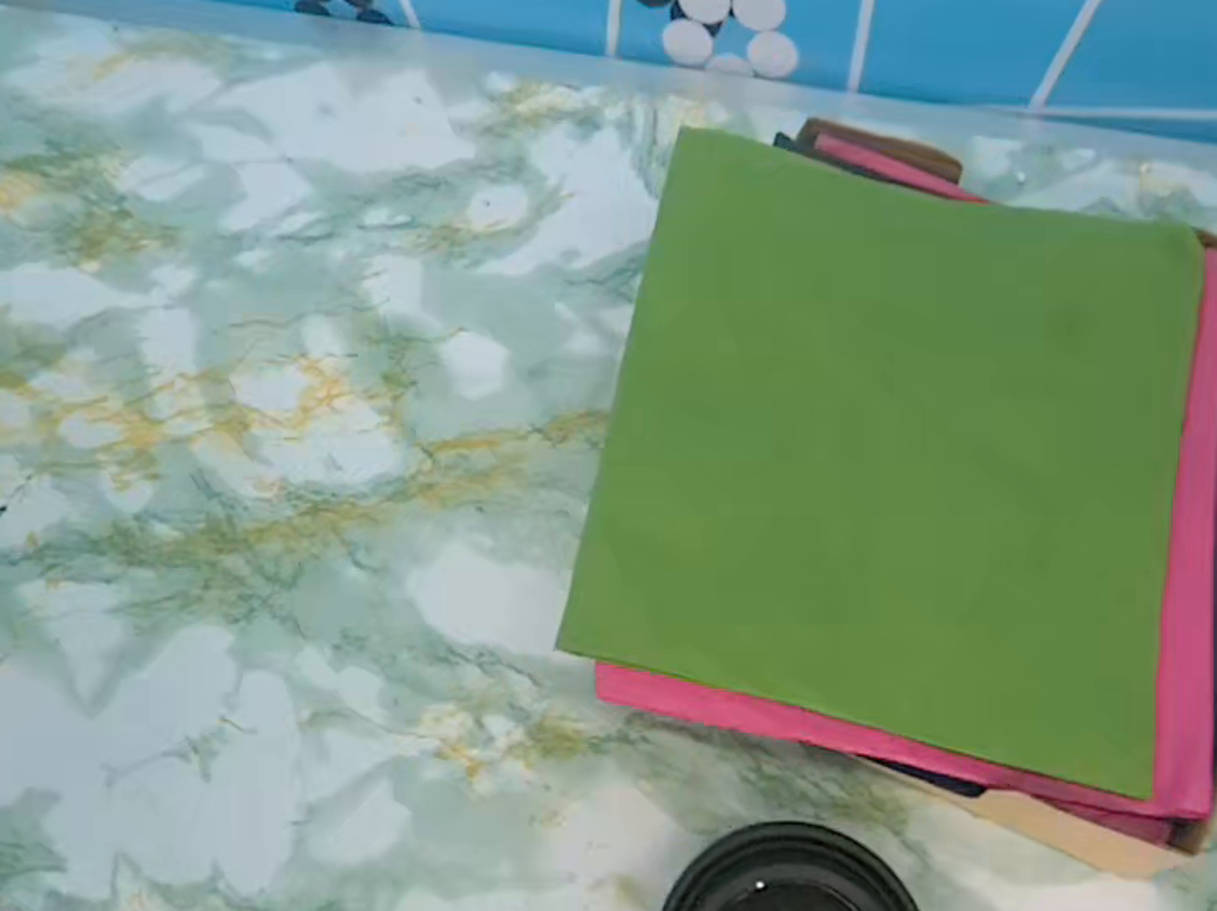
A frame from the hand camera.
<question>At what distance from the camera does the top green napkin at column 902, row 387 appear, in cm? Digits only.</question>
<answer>40.4</answer>
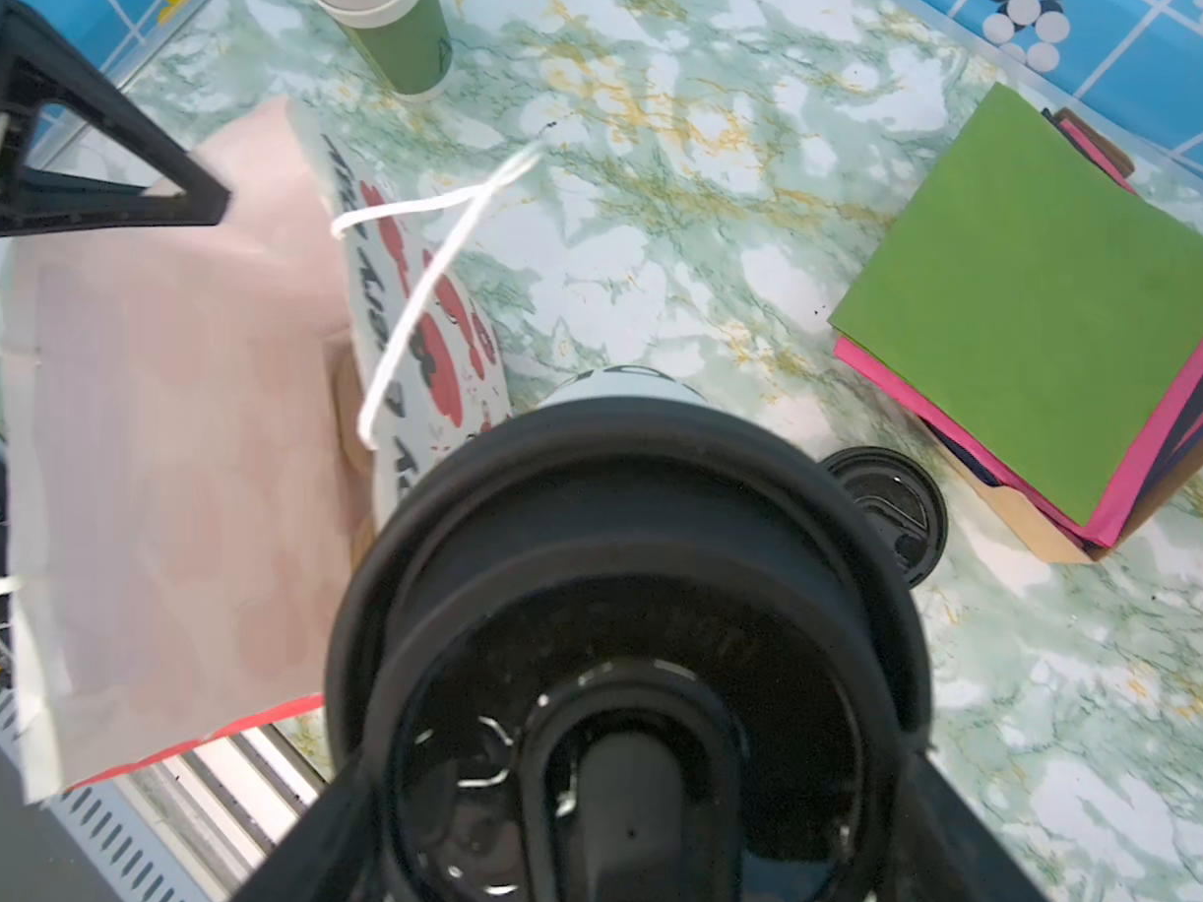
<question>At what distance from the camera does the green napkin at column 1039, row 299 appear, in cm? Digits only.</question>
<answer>42.6</answer>
